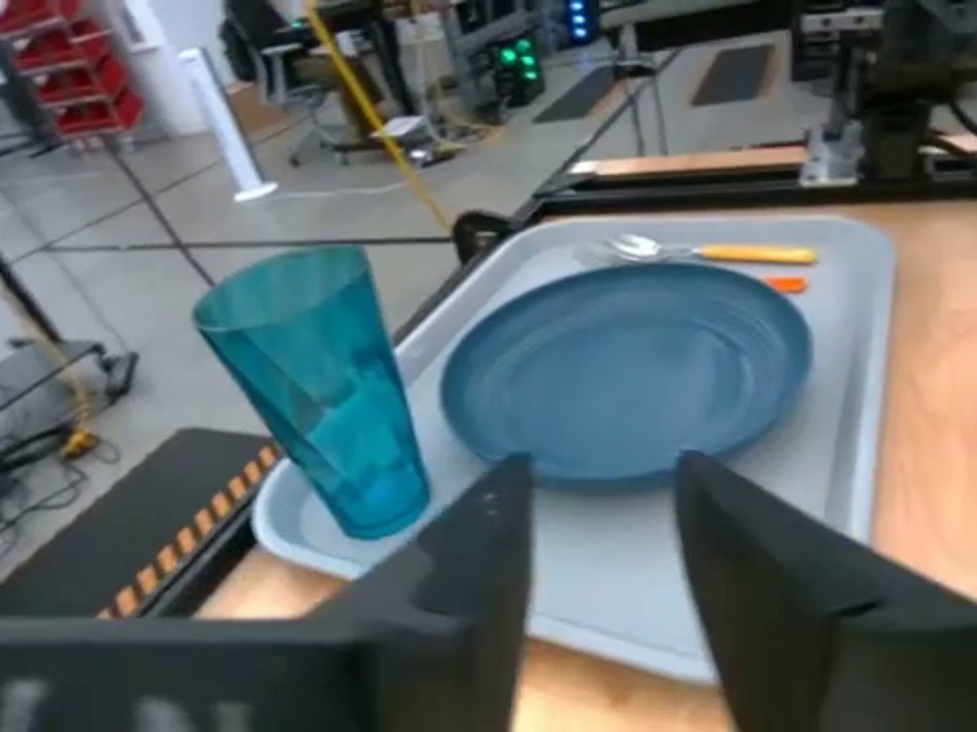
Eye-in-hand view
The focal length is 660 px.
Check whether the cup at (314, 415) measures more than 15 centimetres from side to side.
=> no
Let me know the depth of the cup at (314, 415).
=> The depth is 0.344 metres.
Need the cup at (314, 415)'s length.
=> I'd say 0.166 metres.
